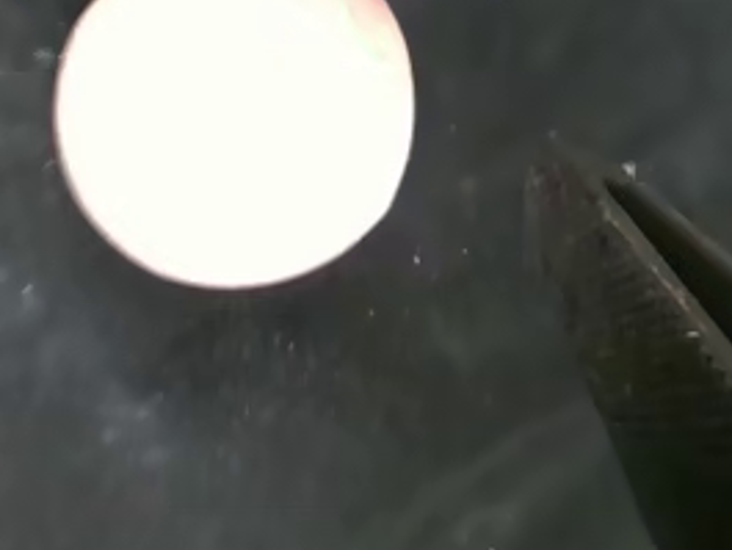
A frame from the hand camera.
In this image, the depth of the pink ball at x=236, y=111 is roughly 159 millimetres.
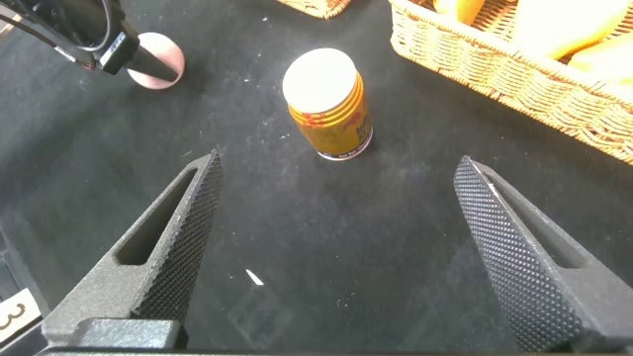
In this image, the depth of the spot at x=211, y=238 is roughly 338 millimetres.
